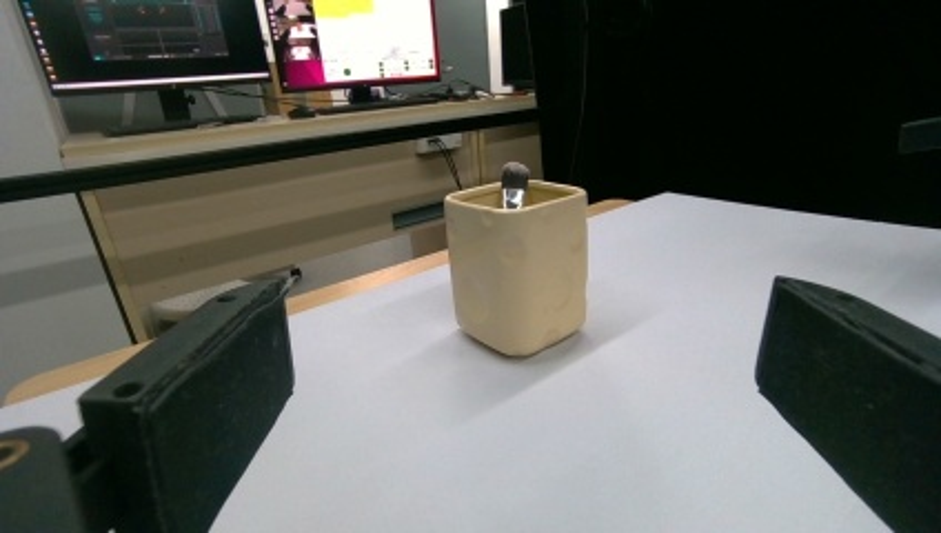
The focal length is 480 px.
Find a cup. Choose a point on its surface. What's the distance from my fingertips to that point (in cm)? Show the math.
Where the fingertips would meet: pixel (512, 298), depth ≈ 11.4 cm
Cup: pixel (515, 269), depth ≈ 30.9 cm
Ahead = object depth − fingertip depth = 30.9 − 11.4 = 19.5 cm
Right of the fingertips ≈ 1.9 cm
Down from the fingertips ≈ -0.5 cm
Straight-line distance = √(ahead² + right² + down²) = √(19.5² + 1.9² + (-0.5)²) = 19.6 cm
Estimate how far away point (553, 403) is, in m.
0.293
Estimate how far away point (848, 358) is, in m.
0.071
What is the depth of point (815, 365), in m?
0.078
